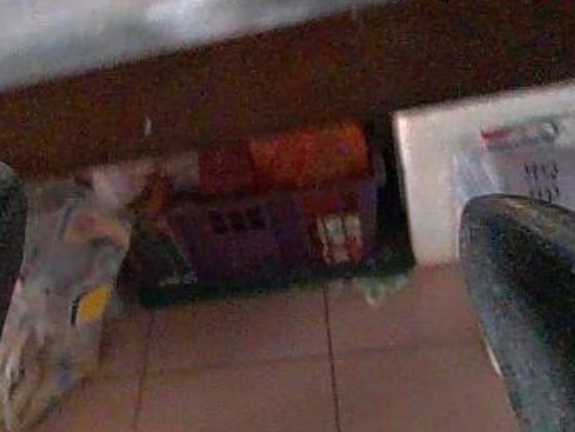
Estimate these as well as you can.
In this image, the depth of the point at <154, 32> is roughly 0.245 m.
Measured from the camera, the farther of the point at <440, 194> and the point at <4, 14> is the point at <440, 194>.
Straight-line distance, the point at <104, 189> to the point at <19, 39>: 0.714 m.
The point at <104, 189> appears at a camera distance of 0.939 m.
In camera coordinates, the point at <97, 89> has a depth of 0.267 m.
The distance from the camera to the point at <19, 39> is 0.244 m.
